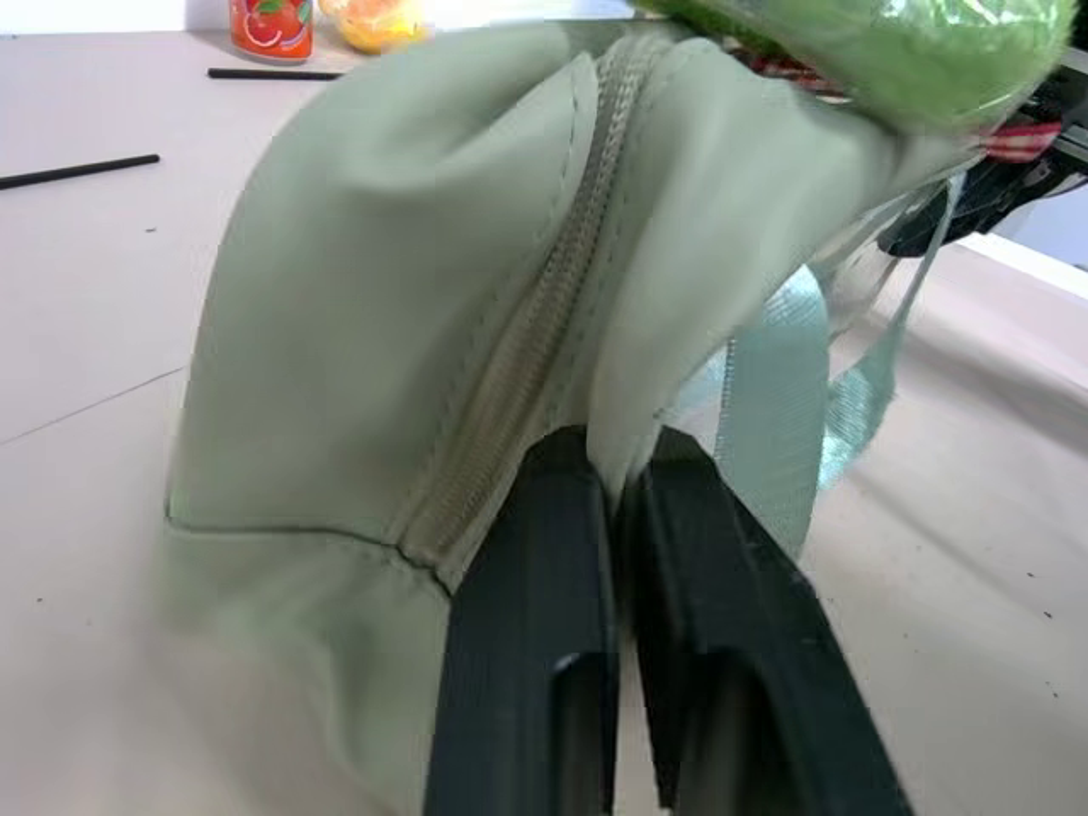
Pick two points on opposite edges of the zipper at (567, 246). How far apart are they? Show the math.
Real span ≈ 8.9 cm
Edge pixels: (437, 564), (654, 35)
Apparent span = √((654 − 437)² + (564 − 35)²) = 572 px
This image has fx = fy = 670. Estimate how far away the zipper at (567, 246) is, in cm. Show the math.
Distance = focal length × real span / apparent span = 670 × 8.9 / 572 = 10.4 cm
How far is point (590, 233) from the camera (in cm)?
9.2
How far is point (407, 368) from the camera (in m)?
0.10
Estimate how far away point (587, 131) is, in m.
0.09
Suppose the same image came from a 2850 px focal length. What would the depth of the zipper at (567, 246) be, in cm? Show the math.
Distance = focal length × real span / apparent span = 2850 × 8.9 / 572 = 44.3 cm
